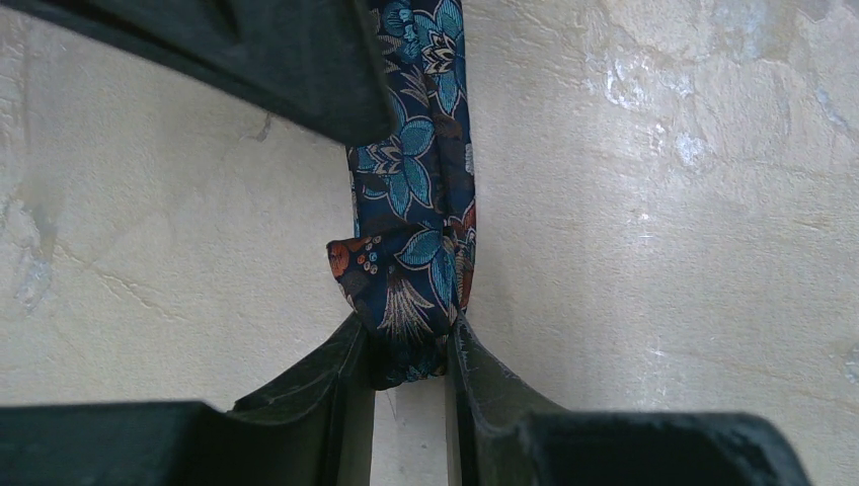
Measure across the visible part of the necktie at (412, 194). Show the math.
Physical size: about 4.2 cm
Opposite edges: (353, 194), (474, 194)
Size in the image = 474 - 353 = 121 px
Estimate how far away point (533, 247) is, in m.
0.153
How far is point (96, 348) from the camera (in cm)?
17.4
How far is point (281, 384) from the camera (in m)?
0.078
